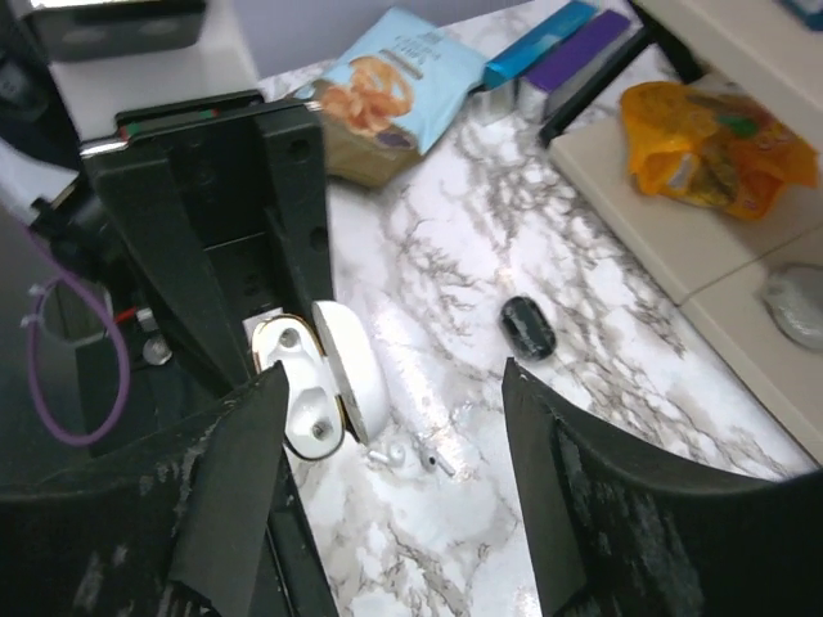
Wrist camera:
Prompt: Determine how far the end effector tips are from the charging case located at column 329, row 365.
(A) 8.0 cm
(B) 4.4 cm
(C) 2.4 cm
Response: (B) 4.4 cm

